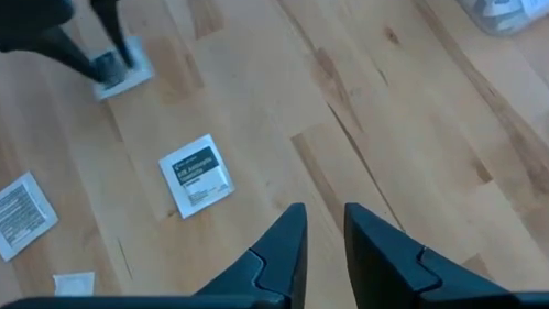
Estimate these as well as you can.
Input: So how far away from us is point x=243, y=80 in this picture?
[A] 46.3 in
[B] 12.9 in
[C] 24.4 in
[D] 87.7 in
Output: [B] 12.9 in
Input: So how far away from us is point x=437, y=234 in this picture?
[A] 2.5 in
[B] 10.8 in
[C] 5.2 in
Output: [B] 10.8 in
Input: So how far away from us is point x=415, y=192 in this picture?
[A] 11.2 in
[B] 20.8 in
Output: [A] 11.2 in
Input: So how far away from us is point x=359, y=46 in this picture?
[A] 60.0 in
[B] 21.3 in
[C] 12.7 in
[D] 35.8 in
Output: [C] 12.7 in
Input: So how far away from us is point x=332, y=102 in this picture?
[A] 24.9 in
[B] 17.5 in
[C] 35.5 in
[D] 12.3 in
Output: [D] 12.3 in
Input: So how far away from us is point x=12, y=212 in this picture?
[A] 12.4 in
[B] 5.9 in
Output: [A] 12.4 in
